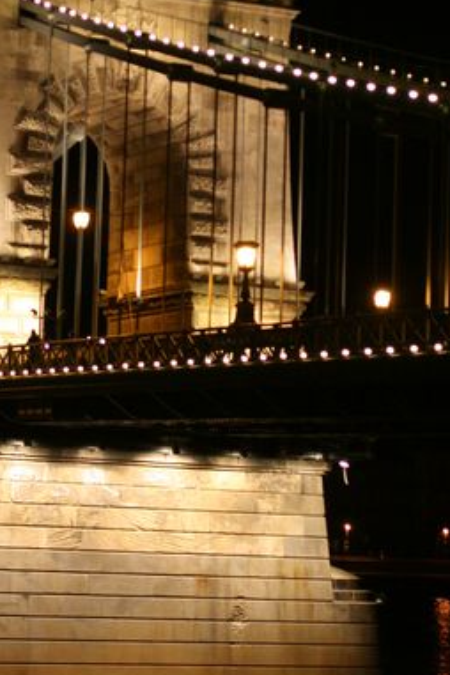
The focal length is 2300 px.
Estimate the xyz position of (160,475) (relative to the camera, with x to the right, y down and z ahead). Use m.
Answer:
(-1.24, 2.65, 44.21)

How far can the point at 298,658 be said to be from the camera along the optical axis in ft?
147

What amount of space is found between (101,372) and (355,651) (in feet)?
33.6

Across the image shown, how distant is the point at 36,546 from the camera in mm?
42723

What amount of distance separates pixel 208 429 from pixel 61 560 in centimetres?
403

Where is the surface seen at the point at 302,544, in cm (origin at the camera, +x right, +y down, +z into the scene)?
(152, 409, 4567)

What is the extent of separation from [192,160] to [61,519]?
29.1ft

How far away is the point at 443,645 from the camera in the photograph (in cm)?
6390

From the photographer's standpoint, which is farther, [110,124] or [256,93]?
[110,124]

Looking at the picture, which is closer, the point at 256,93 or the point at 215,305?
the point at 256,93

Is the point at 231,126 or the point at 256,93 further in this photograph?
the point at 231,126

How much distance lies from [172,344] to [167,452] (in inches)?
261

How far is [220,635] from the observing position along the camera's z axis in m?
44.3

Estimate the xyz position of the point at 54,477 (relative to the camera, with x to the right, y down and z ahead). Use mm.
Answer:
(-3208, 2625, 43152)

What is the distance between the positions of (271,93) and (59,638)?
1145 cm

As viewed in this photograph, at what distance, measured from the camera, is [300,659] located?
44714mm

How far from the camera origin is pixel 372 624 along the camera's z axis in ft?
150

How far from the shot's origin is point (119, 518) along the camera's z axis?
4366 cm

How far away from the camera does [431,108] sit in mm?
33968

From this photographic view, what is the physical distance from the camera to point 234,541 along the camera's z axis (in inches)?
1764

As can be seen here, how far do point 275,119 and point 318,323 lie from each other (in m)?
15.8
